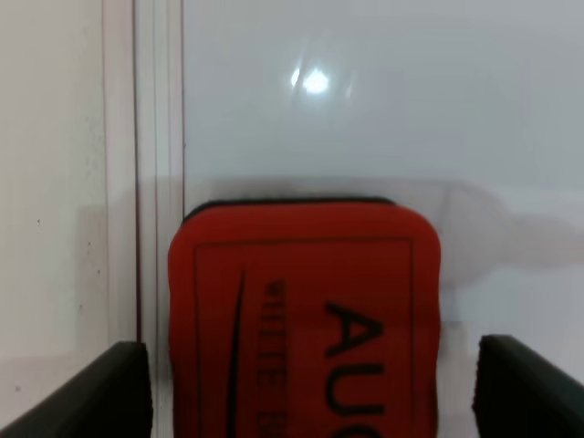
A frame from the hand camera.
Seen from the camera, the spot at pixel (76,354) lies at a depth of 5 in.
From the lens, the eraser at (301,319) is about 4 in away.
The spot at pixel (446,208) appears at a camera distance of 5 in.
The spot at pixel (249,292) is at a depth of 4 in.
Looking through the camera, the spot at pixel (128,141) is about 5 in away.
